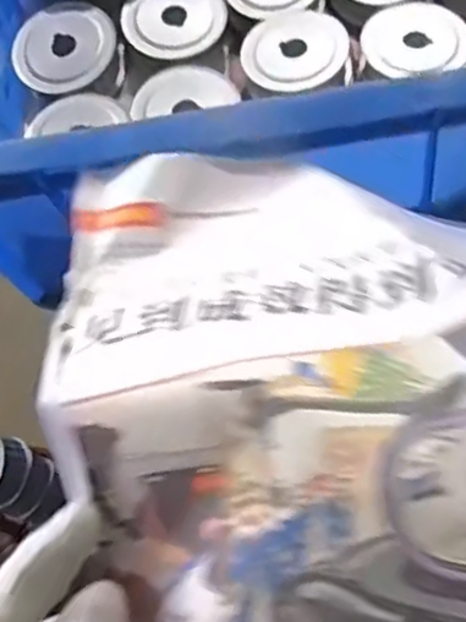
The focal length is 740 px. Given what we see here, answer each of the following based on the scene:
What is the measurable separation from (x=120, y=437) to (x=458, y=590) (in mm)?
128

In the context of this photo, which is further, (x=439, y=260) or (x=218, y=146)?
(x=218, y=146)

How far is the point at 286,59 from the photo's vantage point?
46.4cm

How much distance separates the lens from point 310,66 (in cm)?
46.1

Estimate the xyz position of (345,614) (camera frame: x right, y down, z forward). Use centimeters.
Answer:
(3.5, 9.5, 22.2)

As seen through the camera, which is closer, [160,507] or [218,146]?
[160,507]

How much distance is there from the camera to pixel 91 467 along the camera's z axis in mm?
270

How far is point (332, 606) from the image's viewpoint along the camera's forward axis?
0.733ft

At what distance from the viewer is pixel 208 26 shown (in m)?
0.492

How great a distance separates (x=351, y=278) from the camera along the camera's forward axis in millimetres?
285

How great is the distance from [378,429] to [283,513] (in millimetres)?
41

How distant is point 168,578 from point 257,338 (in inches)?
3.60

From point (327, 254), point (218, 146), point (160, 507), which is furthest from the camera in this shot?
point (218, 146)

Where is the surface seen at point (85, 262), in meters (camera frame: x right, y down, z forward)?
(-0.061, -0.019, 0.323)

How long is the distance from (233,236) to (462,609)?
0.176 metres

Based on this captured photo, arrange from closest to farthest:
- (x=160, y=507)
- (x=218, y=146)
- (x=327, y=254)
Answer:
(x=160, y=507) → (x=327, y=254) → (x=218, y=146)

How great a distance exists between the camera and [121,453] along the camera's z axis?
0.268 meters

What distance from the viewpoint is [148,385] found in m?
0.273

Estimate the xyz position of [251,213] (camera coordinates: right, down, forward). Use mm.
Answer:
(9, -41, 326)

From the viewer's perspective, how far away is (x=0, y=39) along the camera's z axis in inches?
19.18

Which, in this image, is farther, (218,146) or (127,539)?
(218,146)

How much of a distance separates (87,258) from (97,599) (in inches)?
5.55
